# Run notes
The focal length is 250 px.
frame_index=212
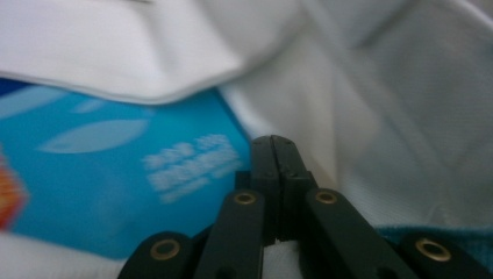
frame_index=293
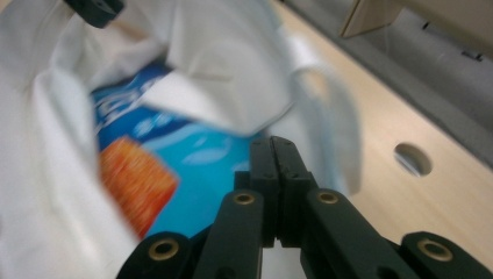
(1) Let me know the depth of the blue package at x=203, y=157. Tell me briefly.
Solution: It's about 6.8 inches away.
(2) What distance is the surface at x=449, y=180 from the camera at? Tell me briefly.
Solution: Maybe 12.7 inches.
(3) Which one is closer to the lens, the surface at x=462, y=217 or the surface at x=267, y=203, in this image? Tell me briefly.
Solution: The surface at x=267, y=203 sits closer.
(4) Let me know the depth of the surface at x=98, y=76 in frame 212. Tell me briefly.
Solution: About 3.4 inches from the camera.
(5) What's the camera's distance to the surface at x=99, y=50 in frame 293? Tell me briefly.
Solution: 9.4 inches from the camera.
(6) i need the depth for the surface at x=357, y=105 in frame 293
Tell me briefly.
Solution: Its depth is about 14.7 inches.
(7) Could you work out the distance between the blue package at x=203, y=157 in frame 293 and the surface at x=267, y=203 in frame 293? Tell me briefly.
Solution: It comes to 4.0 inches.
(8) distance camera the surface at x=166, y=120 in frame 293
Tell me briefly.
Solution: Its depth is about 7.6 inches.
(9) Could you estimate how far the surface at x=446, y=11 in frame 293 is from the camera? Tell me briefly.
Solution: About 53.8 inches from the camera.
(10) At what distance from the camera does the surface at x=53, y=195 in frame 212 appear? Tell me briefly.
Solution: Roughly 3.1 inches from the viewpoint.
